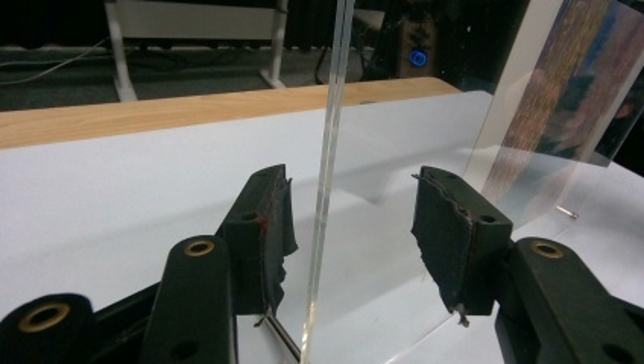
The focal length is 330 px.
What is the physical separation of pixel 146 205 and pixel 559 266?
9.93 inches

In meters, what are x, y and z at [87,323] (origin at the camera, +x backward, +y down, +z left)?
(-0.053, 0.023, 0.038)

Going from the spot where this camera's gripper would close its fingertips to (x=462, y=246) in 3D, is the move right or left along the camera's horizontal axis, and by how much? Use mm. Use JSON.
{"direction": "right", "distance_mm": 22}

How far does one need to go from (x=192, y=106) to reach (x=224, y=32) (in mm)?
1474

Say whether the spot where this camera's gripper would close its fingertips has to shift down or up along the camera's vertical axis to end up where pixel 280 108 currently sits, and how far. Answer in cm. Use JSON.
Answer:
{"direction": "up", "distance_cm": 10.1}

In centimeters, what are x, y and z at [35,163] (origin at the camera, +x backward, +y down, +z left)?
(-25.3, -1.5, 22.2)

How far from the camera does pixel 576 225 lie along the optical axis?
1.119 feet

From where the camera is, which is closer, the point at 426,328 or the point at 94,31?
the point at 426,328

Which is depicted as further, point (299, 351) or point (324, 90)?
point (324, 90)

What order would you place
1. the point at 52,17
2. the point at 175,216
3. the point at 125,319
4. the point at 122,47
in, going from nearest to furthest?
the point at 125,319 → the point at 175,216 → the point at 122,47 → the point at 52,17

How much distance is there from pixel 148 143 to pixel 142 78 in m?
1.66

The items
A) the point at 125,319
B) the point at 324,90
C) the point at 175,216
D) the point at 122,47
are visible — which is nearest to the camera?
the point at 125,319

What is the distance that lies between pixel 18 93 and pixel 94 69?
37.1cm

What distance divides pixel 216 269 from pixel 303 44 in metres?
2.62

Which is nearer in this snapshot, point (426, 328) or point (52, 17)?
point (426, 328)

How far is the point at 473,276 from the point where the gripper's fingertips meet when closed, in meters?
0.05

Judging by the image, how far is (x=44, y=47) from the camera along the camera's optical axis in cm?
164.8

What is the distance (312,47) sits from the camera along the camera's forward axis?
8.260 ft

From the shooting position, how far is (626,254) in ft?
1.05

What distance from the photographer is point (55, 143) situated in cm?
30.3

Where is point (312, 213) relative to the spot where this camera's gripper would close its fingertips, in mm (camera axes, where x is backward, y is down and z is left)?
(-162, 24, 18)

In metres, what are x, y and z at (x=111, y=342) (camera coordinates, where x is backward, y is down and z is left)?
(-0.058, 0.028, 0.037)

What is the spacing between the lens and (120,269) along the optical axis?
0.20 metres

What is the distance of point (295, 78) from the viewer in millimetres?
2134

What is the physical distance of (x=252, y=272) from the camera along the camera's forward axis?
7.4cm

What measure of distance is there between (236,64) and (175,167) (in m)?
1.96

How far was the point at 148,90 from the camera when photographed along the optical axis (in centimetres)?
161.5
